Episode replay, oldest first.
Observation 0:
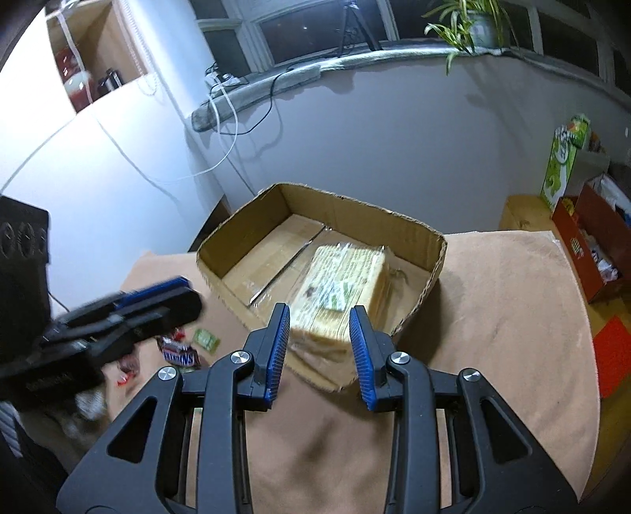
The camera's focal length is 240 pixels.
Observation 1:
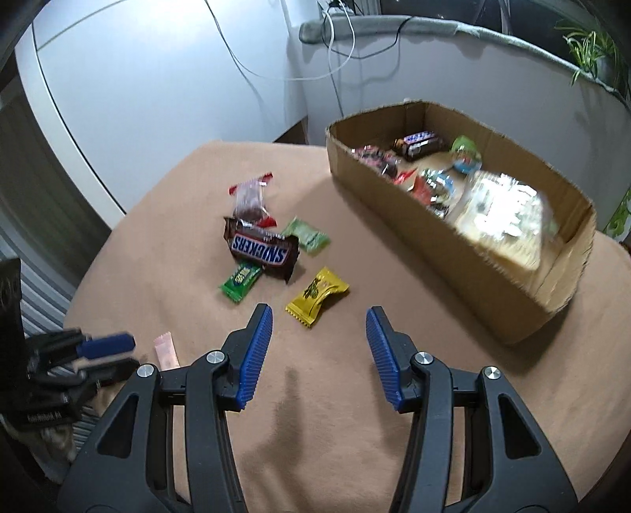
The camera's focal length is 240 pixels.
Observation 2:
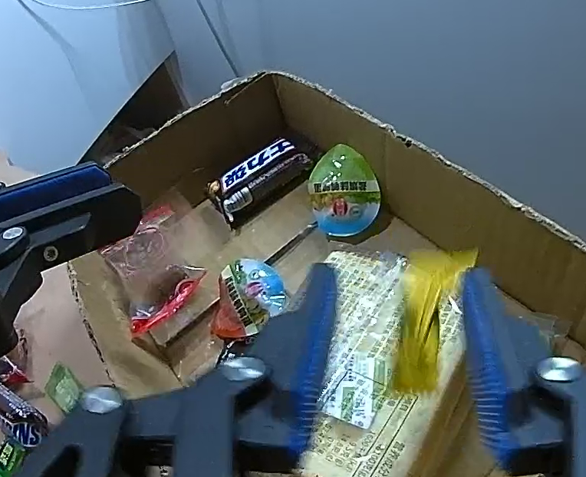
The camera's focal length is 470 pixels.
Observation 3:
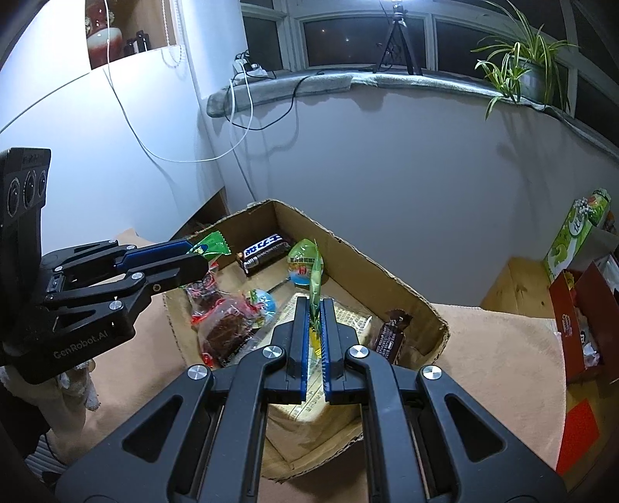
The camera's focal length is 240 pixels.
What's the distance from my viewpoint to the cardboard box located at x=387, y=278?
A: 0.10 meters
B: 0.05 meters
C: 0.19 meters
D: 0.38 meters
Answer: C
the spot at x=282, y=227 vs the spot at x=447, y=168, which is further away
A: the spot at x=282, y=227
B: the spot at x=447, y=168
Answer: B
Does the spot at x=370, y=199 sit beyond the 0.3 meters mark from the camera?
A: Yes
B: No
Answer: A
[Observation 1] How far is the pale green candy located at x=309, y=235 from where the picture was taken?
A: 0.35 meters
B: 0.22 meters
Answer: B
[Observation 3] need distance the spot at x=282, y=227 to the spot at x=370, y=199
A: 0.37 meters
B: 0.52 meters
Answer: A
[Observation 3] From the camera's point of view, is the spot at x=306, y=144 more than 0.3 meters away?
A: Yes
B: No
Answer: A
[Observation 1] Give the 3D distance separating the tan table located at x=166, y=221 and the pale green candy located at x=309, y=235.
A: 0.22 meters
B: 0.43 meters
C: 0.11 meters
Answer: A
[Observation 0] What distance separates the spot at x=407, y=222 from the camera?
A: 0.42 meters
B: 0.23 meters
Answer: B
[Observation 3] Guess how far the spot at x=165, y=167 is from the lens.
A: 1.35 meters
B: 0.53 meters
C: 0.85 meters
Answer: B
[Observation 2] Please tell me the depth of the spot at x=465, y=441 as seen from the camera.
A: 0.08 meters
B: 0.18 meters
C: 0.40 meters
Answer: B
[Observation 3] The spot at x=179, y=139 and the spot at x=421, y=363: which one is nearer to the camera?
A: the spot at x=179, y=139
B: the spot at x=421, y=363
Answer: B
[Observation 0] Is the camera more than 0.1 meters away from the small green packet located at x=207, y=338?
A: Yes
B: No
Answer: A
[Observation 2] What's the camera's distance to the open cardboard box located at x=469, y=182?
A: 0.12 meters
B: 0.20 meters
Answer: B
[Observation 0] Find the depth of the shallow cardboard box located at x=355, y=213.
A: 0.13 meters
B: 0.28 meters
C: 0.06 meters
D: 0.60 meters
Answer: B
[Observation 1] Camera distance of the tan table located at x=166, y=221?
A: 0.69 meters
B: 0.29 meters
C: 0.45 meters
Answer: B
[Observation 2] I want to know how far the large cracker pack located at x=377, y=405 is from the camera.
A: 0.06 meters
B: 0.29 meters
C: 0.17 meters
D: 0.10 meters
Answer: C
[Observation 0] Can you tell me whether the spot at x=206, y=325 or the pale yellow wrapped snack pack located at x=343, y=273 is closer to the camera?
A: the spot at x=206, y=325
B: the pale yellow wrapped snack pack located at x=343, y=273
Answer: B
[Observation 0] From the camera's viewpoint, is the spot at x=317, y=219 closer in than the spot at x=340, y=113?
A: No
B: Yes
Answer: B
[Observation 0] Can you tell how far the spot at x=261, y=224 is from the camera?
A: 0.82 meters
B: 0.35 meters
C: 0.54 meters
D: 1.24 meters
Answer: B
